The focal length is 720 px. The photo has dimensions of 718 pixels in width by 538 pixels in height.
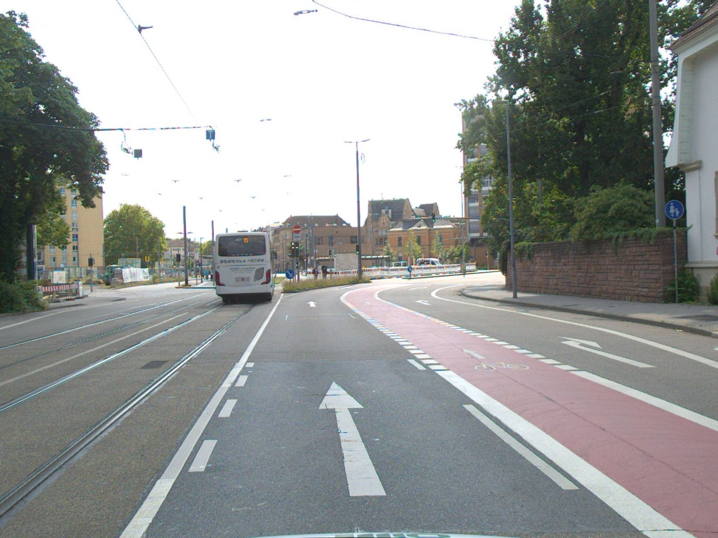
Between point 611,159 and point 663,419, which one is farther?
point 611,159

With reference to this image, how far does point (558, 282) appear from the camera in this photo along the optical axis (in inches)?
1329

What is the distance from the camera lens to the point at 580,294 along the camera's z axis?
30757mm

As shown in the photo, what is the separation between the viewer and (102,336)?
61.2 ft

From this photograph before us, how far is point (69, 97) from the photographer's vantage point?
3445cm

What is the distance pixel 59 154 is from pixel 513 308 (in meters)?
21.1

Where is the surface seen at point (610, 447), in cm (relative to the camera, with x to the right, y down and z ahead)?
(210, 142, 609)

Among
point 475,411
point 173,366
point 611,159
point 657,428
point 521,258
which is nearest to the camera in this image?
point 657,428

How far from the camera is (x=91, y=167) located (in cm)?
3352

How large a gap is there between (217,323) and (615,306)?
1235 centimetres

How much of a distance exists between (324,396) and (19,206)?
1244 inches

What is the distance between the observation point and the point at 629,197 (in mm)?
29125

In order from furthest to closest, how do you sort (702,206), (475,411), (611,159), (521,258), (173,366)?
(521,258), (611,159), (702,206), (173,366), (475,411)

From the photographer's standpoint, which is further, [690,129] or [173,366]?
[690,129]

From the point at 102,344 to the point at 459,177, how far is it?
4750 cm

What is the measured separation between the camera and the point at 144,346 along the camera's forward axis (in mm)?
15392

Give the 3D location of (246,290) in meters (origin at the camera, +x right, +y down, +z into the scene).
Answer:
(-5.17, 0.94, 33.20)

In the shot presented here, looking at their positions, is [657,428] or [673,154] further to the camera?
[673,154]

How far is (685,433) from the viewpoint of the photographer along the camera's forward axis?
646cm

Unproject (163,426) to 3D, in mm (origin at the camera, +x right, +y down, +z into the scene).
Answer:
(-1918, 1471, 7110)

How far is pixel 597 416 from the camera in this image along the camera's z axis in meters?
7.18

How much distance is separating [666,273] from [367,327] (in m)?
11.3

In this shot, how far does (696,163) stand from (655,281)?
156 inches
